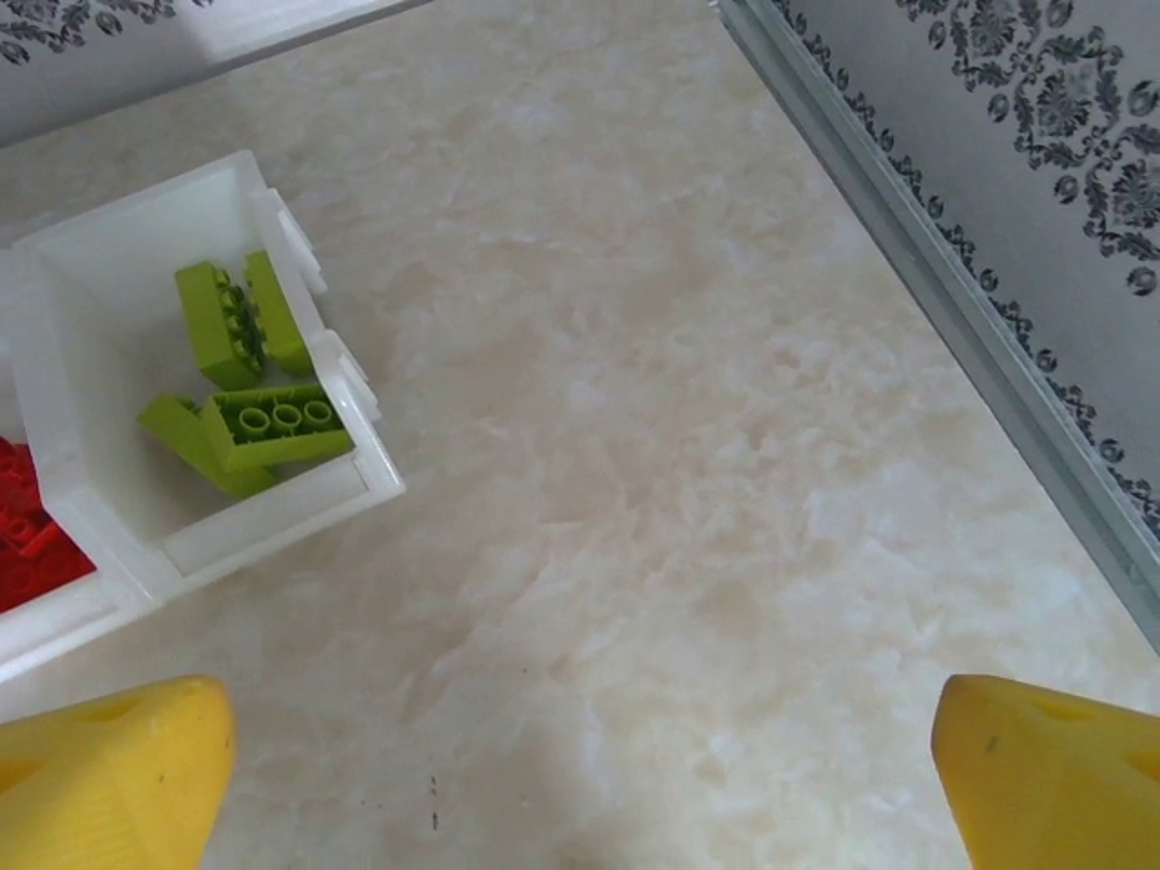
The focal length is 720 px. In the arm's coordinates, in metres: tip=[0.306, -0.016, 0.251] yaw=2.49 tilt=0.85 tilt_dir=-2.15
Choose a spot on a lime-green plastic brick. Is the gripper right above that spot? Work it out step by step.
Lime-green plastic brick: pixel (280, 425)
Where the gripper would land: (626, 731)
Offset right in the image: about -0.158 m
Offset up in the image: about 0.135 m
Image right, in the arm's axes = (cos(yaw), sin(yaw)) = (cos(2.49), sin(2.49)) = (-0.795, 0.606)
Image up, in the arm's axes = (-sin(yaw), cos(yaw)) = (-0.606, -0.795)
Move = offset right * image right + offset up * image up = -0.158 * (-0.795, 0.606) + 0.135 * (-0.606, -0.795) = (0.044, -0.203) m
Target = tip + move = (0.306, -0.016) + (0.044, -0.203) = (0.350, -0.219) m
Distance to move = sqrt(0.044^2 + (-0.203)^2) = 0.208 m
Lined up (within 0.02 m)? 0.208 >= 0.02, so no
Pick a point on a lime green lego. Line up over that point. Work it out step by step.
Lime green lego: pixel (171, 417)
Where the gripper would land: (626, 731)
Offset right in the image: about -0.216 m
Offset up in the image: about 0.142 m
Image right, in the arm's axes = (cos(yaw), sin(yaw)) = (cos(2.49), sin(2.49)) = (-0.795, 0.606)
Image up, in the arm's axes = (-sin(yaw), cos(yaw)) = (-0.606, -0.795)
Move = offset right * image right + offset up * image up = -0.216 * (-0.795, 0.606) + 0.142 * (-0.606, -0.795) = (0.086, -0.244) m
Target = tip + move = (0.306, -0.016) + (0.086, -0.244) = (0.392, -0.260) m
Distance to move = sqrt(0.086^2 + (-0.244)^2) = 0.259 m
Already lined up (within 0.02 m)? 0.259 >= 0.02, so no
